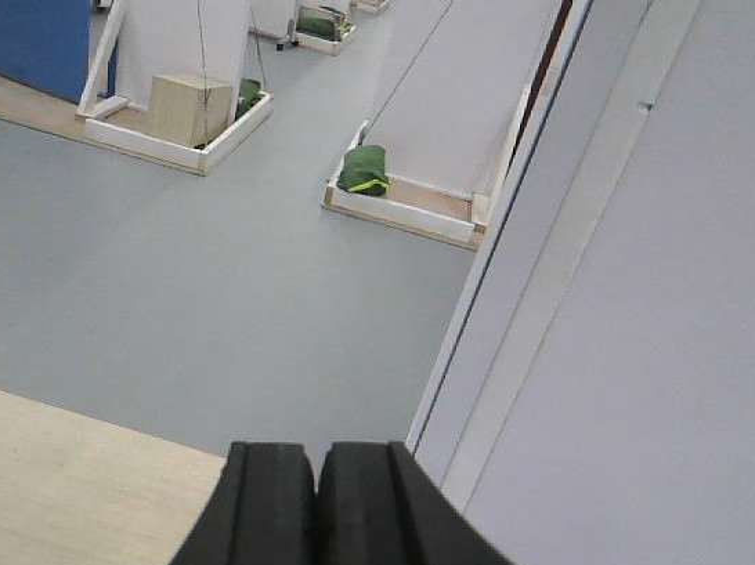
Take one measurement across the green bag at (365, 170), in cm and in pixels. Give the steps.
True span: about 17.8 cm
Opposite edges: (342, 170), (385, 170)
Apparent span = 385 - 342 = 43 px
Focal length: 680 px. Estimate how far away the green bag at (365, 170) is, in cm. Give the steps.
Depth = focal length * true span / apparent span = 680 * 17.8 / 43 = 281.5 cm
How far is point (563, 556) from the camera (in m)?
0.640
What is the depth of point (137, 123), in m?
3.070
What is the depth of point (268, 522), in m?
0.089
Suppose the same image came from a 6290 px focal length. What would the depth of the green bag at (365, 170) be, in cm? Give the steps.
Depth = focal length * true span / apparent span = 6290 * 17.8 / 43 = 2603.8 cm
